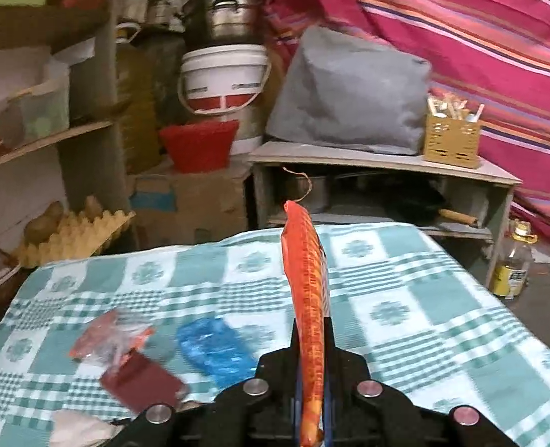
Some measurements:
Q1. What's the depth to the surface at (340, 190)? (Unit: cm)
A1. About 107.0 cm

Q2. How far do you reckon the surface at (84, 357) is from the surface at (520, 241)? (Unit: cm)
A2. About 129.5 cm

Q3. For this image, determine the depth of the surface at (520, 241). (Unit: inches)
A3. About 35.5 in

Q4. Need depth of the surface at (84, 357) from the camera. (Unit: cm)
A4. About 27.6 cm

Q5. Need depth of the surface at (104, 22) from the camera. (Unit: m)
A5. About 0.603 m

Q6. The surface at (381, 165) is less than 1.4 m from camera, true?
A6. Yes

